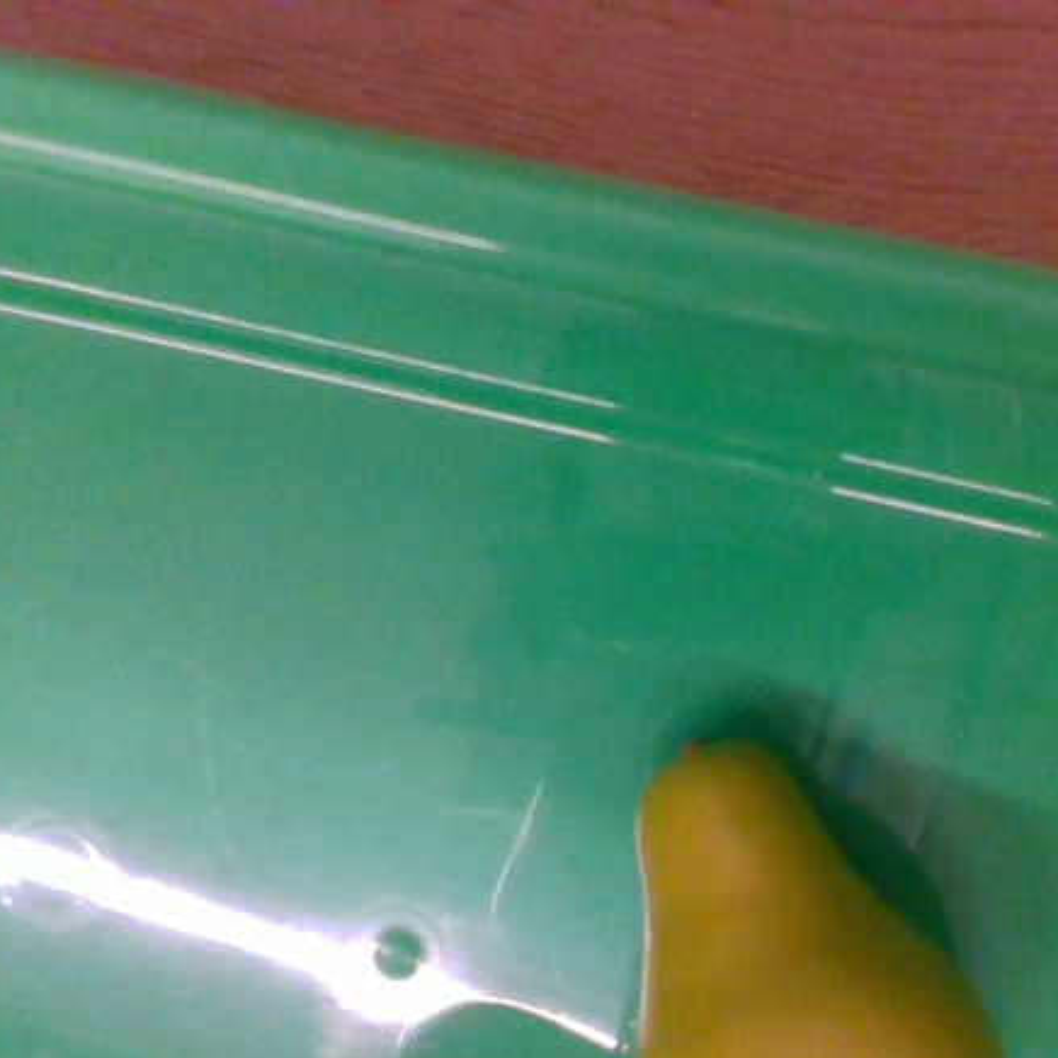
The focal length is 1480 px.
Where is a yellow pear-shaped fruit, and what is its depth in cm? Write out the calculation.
Location: (811, 1032)
Edge pixels: (649, 953), (942, 953)
Size in pixels = 942 − 649 = 293 px
True size ≈ 5.2 cm
Distance = focal length × true size / size in pixels = 1480 × 5.2 / 293 = 26.3 cm
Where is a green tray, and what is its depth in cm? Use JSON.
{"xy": [289, 498], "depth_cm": 30.1}
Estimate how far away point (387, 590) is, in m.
0.302
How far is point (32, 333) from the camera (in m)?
0.300
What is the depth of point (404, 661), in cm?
30.4
